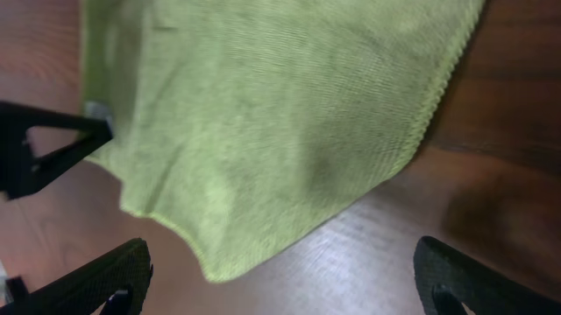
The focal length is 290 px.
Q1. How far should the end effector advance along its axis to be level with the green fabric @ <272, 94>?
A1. Roughly 0.075 m

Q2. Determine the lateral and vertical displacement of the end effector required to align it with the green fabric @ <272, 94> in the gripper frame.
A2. 0.003 m to the left; 0.039 m up

